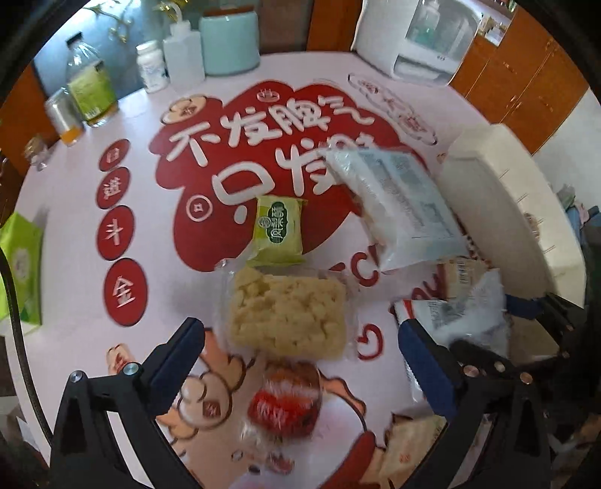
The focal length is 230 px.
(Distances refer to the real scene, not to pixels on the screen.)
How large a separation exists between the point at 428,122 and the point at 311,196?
304 mm

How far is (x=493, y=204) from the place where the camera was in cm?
17.6

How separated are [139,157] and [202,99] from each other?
0.443ft

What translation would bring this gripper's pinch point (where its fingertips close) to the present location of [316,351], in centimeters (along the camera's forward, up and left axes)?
(1.1, -2.8, -1.2)

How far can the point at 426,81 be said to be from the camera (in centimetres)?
38.5

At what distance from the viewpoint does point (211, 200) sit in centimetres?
20.4

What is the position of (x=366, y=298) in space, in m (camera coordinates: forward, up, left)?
(0.188, -0.037, -0.057)

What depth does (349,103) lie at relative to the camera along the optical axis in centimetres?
29.7

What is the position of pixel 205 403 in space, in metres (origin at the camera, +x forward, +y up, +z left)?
(0.141, -0.114, 0.072)

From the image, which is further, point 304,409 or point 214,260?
point 214,260

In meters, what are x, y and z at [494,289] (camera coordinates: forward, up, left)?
(0.153, -0.031, -0.179)

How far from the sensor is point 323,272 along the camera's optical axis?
0.191 metres

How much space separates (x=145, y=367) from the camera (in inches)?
2.59

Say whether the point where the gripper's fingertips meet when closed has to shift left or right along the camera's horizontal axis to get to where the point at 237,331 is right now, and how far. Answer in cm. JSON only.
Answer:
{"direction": "left", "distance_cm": 3.9}

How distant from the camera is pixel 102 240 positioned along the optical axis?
17.4 cm

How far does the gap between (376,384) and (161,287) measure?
0.644ft

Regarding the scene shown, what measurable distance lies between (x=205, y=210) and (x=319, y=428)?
0.212m

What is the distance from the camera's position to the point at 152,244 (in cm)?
18.1

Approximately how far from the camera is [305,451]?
134 mm

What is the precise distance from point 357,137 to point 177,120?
0.245m

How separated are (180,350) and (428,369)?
0.337ft

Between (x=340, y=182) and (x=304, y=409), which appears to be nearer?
(x=304, y=409)

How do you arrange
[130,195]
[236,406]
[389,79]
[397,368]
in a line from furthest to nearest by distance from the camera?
[389,79] > [130,195] > [397,368] > [236,406]

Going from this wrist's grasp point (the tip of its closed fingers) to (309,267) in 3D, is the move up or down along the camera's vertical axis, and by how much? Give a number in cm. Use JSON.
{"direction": "up", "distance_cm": 2.4}

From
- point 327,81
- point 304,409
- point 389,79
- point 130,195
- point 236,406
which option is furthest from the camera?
point 389,79

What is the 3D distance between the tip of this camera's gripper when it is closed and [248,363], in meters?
0.066

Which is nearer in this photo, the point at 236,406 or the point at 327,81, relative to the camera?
the point at 236,406
